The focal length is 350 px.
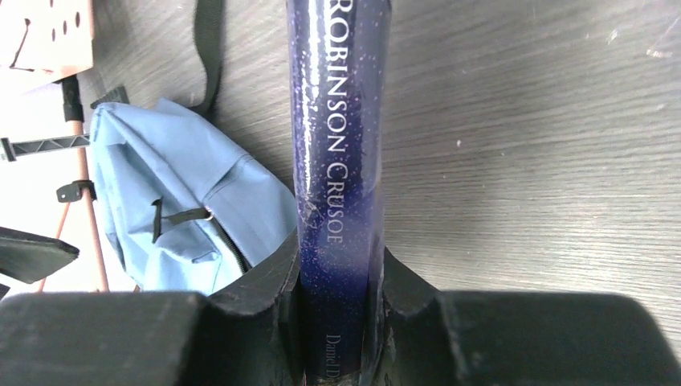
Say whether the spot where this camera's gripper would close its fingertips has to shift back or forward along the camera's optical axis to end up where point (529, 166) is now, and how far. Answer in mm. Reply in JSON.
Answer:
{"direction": "forward", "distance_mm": 43}

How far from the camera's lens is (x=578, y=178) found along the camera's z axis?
0.179 m

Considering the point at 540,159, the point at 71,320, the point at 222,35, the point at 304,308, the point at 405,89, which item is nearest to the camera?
the point at 71,320

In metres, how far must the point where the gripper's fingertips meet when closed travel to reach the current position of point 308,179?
0.080

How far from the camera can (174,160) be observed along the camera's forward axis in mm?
322

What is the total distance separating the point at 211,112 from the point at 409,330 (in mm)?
373

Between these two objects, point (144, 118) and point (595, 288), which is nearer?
point (595, 288)

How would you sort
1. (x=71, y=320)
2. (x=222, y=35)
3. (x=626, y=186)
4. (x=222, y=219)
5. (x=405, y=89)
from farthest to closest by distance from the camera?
(x=222, y=35)
(x=222, y=219)
(x=405, y=89)
(x=626, y=186)
(x=71, y=320)

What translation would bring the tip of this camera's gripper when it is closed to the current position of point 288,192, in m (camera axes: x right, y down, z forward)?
(-0.043, -0.018, 0.145)

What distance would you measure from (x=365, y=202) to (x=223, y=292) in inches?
1.48

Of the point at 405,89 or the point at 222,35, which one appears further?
the point at 222,35

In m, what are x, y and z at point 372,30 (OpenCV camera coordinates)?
(0.005, -0.028, 0.060)

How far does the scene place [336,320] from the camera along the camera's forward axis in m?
0.088

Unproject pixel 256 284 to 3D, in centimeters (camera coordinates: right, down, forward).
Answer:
(-2.1, 2.1, 8.3)

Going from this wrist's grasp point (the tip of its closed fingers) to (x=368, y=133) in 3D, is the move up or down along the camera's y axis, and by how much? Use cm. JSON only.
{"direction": "up", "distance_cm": 2.9}

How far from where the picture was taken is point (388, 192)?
0.259 meters

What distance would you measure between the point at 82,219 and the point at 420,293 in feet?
1.953

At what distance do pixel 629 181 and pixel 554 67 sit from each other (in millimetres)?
66

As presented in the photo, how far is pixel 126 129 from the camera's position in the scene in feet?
1.126

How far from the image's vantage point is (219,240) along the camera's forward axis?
0.913ft

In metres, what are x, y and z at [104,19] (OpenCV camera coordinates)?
(-0.327, -0.240, 0.473)

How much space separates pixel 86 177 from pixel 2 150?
105 millimetres

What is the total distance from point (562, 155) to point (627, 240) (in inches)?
2.06

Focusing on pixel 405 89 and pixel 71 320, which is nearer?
pixel 71 320

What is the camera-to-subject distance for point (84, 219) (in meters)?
0.509

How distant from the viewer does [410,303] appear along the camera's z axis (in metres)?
0.070

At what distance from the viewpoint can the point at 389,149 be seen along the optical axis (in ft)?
0.811
